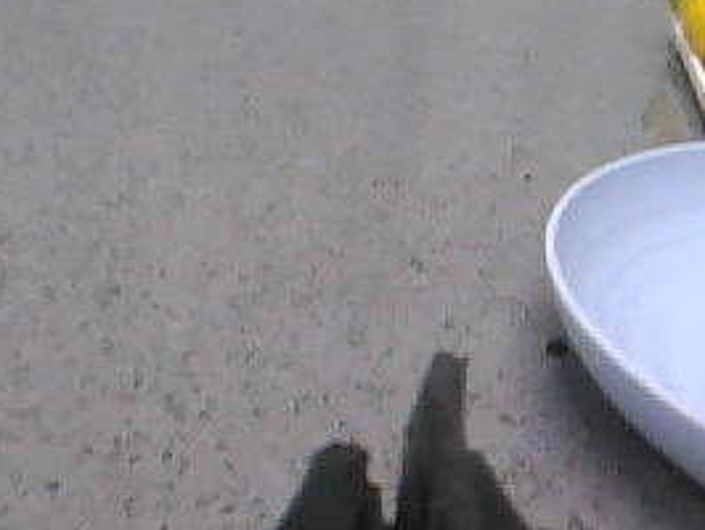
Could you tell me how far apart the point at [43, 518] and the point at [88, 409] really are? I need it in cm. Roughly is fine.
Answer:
around 4 centimetres
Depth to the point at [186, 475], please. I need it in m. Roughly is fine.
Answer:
around 0.27 metres
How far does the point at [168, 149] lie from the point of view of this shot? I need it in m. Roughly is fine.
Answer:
around 0.44 metres
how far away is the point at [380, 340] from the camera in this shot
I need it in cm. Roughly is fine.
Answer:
around 33 centimetres
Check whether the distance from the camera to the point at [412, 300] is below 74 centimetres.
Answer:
yep
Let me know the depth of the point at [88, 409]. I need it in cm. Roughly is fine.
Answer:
around 29 centimetres
